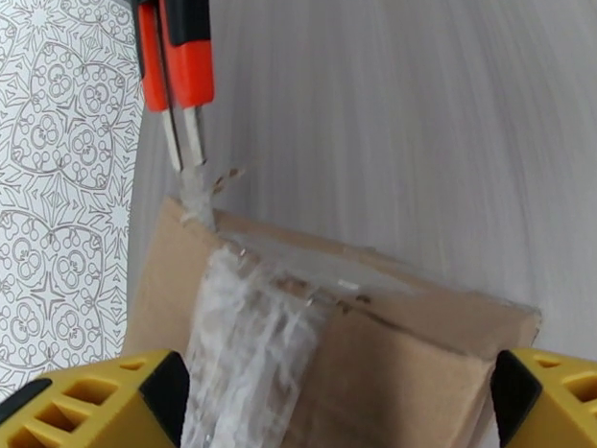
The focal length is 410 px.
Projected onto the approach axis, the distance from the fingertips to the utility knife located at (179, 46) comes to 2.2in.
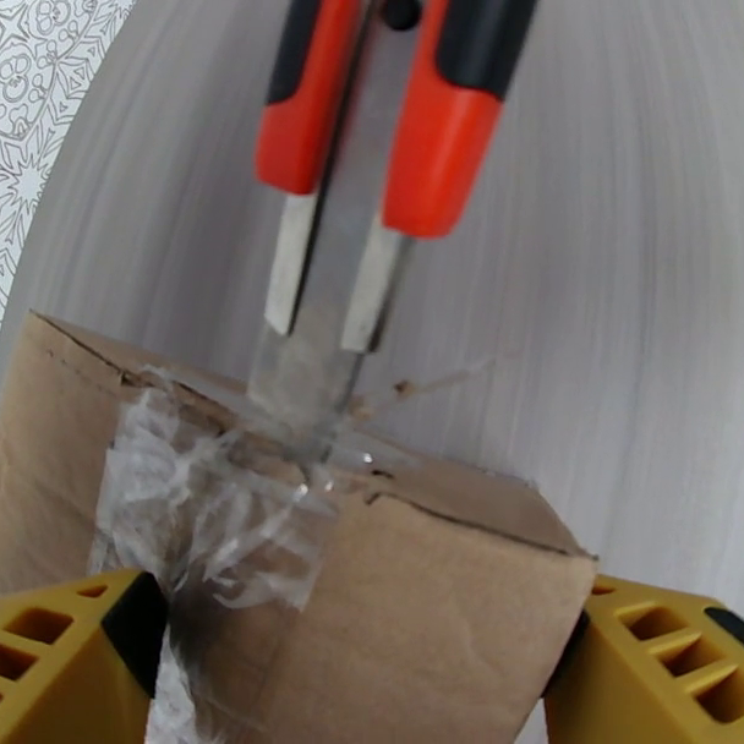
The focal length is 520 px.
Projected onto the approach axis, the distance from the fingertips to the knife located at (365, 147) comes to 0.5in.
